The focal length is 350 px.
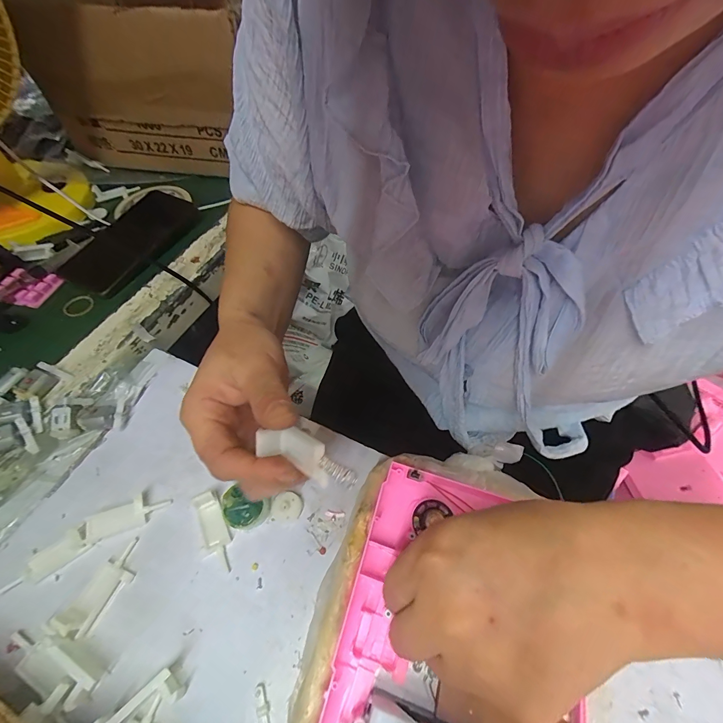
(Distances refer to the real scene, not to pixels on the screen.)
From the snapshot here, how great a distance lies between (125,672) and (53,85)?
2.331 ft

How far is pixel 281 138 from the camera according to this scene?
25.4cm

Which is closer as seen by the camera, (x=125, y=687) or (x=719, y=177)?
(x=719, y=177)

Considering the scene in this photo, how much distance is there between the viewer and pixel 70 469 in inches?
11.52

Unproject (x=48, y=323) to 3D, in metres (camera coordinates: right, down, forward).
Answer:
(-0.336, -0.040, 0.373)

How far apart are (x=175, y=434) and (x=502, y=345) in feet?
0.93

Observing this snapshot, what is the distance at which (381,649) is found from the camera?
0.20m

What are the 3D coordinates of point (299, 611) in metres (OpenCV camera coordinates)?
(-0.043, 0.171, 0.238)

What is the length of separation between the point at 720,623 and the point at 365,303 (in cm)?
25.4

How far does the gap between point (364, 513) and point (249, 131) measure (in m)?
0.31

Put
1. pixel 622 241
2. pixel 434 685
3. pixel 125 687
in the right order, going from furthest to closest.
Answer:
pixel 125 687 > pixel 434 685 > pixel 622 241

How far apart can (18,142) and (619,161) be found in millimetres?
787

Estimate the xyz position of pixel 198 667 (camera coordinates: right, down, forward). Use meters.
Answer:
(-0.105, 0.197, 0.224)

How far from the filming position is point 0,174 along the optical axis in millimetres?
474

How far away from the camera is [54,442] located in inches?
11.79

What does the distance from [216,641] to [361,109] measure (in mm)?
329

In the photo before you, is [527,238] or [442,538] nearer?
[442,538]

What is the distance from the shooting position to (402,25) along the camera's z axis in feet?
0.52

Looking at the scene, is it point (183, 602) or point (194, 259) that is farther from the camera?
point (194, 259)

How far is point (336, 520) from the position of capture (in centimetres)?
27.0

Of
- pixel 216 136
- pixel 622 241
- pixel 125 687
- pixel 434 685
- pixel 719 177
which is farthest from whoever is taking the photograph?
pixel 216 136

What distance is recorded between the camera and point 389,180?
177mm

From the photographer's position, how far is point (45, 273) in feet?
1.31
